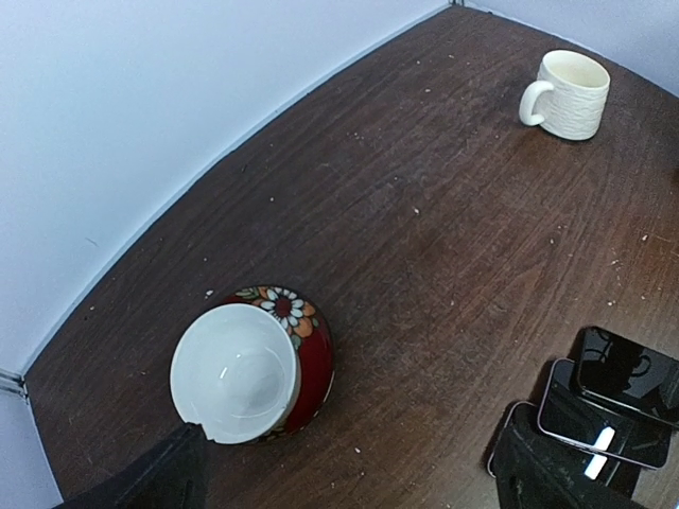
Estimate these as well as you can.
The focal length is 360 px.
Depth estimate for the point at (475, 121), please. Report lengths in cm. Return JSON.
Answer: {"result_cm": 43.2}
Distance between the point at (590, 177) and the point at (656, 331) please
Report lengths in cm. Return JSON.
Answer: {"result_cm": 19.8}
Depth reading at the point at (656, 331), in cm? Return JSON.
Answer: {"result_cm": 26.3}
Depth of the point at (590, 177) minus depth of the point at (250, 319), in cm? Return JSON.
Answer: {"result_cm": 6.6}
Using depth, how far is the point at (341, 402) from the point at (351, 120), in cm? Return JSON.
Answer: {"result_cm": 37.1}
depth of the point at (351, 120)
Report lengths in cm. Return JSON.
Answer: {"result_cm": 47.7}
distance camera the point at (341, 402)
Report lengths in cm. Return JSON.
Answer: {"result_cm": 30.7}
